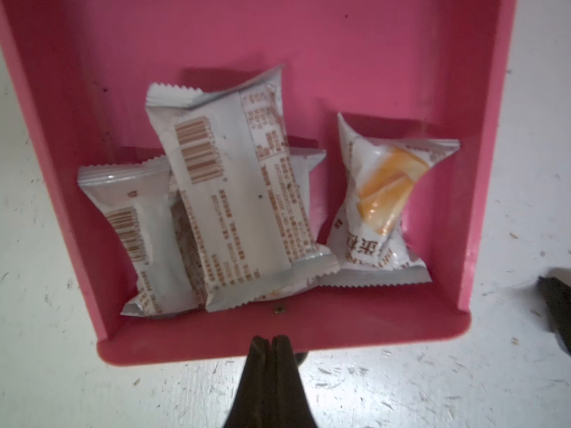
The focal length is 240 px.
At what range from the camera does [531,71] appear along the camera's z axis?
0.604 ft

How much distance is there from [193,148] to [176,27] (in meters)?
0.057

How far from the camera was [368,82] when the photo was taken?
0.372 feet

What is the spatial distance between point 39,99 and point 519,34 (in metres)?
0.289

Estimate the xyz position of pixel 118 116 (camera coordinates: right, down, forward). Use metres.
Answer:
(-0.078, -0.043, 0.106)

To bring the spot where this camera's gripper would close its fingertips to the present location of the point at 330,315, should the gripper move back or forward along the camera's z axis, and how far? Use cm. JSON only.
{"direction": "forward", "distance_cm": 2.1}

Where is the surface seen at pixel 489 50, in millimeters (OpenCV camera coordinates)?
(72, -54, 89)

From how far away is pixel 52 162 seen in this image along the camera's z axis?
3.29 inches

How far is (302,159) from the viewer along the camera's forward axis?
0.104m

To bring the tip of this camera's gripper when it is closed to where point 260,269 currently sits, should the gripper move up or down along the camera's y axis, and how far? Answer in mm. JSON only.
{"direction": "up", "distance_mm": 29}

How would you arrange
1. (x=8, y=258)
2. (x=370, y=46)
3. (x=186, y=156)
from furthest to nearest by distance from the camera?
(x=8, y=258)
(x=370, y=46)
(x=186, y=156)

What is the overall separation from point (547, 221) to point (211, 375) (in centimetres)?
26.0

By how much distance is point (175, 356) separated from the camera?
10.1 cm

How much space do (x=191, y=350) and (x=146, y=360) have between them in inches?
0.74

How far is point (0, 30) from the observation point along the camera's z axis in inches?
2.78

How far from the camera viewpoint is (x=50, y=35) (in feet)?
0.276

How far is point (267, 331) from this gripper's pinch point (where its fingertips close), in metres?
0.015

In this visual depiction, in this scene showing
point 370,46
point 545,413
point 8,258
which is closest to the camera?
point 370,46

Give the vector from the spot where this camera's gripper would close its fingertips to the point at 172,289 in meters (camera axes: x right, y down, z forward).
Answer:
(-0.044, -0.019, 0.007)

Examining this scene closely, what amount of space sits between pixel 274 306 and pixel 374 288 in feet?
0.177

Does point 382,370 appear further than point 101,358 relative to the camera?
Yes

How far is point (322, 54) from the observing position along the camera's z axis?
109mm

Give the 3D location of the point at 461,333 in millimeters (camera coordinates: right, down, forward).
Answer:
(74, 48, 107)

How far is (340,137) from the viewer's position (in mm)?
106

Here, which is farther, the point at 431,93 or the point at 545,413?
the point at 545,413

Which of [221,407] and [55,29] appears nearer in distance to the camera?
[55,29]

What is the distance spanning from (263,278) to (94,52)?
11.6 centimetres
